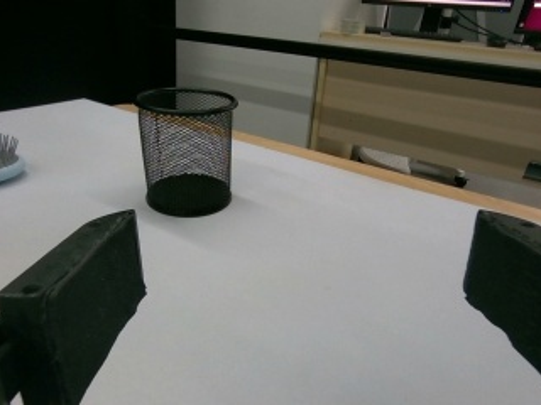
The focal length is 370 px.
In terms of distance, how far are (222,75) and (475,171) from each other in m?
1.129

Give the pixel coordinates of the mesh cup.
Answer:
(186, 152)

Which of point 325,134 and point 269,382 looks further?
point 325,134

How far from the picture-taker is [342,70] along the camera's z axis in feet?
4.691

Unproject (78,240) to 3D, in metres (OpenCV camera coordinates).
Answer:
(-0.040, 0.008, 0.076)

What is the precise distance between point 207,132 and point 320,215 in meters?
0.132

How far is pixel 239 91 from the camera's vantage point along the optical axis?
1.662 meters

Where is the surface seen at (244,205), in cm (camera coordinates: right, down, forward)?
(-2.5, 0.2, 36.0)

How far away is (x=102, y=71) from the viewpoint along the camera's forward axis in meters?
1.521

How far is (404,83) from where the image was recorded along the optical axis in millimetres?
1336

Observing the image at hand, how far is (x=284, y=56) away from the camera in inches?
58.92

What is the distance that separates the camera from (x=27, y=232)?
0.955 ft

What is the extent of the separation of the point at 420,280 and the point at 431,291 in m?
0.012

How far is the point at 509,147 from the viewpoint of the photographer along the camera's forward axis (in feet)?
4.094

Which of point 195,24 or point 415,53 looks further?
point 195,24

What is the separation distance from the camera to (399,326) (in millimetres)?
228

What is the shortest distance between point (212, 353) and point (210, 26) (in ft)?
5.382

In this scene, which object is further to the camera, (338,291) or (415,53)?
(415,53)
